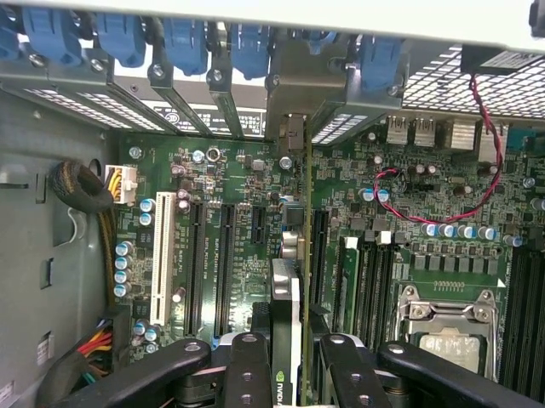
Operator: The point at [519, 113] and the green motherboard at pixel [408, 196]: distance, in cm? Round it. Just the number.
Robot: 8
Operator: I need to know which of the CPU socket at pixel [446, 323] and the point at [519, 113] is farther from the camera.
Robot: CPU socket at pixel [446, 323]
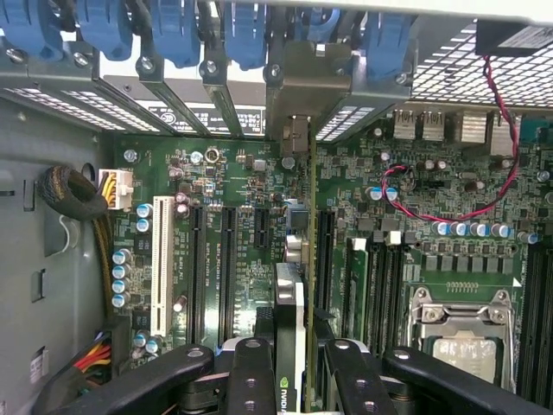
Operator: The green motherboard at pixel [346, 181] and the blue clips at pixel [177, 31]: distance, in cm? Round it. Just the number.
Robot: 15
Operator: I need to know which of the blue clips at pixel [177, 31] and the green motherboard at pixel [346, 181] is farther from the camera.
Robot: green motherboard
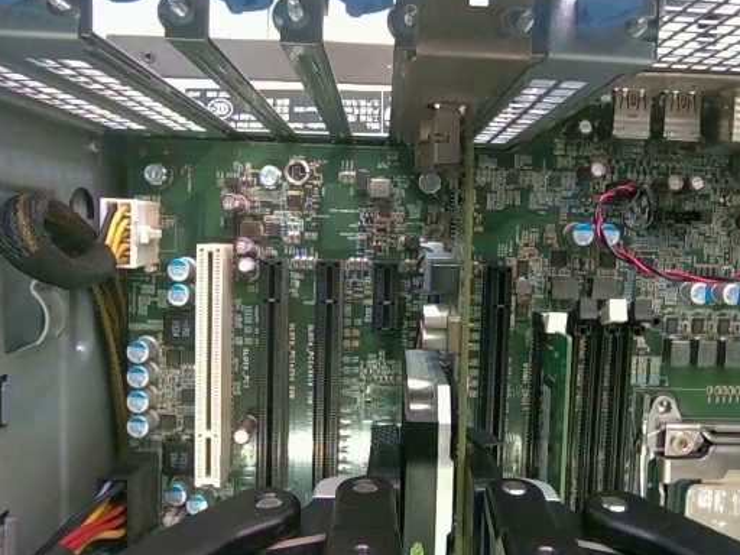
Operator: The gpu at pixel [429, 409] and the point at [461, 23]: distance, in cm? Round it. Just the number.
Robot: 8
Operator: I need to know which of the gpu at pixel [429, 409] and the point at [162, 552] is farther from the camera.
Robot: gpu at pixel [429, 409]
